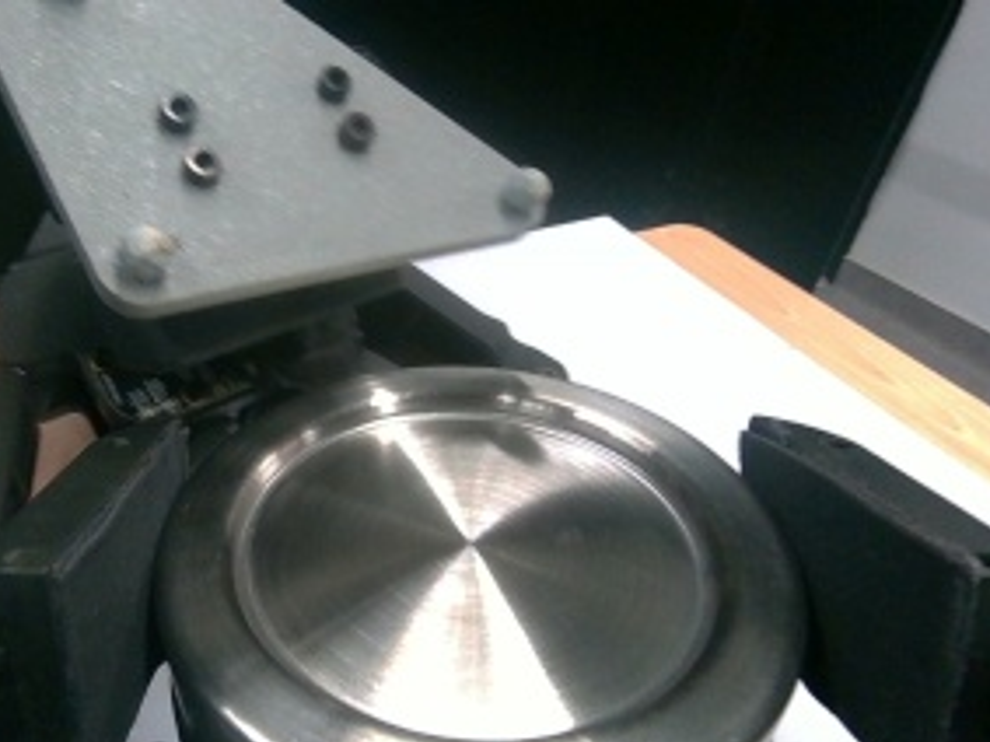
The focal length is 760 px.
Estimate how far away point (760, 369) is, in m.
0.479
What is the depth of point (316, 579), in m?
0.078
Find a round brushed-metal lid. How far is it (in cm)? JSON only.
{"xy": [481, 610], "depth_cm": 7.5}
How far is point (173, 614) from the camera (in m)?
0.075
